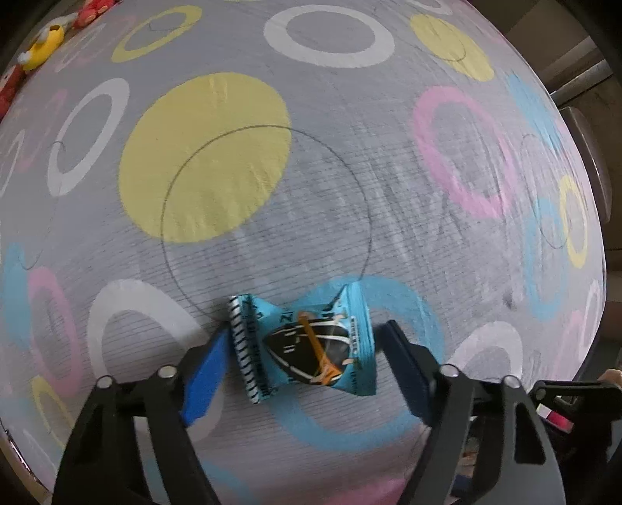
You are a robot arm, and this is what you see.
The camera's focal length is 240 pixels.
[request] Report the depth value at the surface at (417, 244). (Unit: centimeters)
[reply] Around 11.8 centimeters.
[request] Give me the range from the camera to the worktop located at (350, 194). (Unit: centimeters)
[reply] Somewhere near 11.6 centimeters.
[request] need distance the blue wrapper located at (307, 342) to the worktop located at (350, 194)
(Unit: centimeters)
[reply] About 7.4 centimeters, straight-line.
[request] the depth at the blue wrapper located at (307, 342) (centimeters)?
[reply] Estimated at 8.8 centimeters.
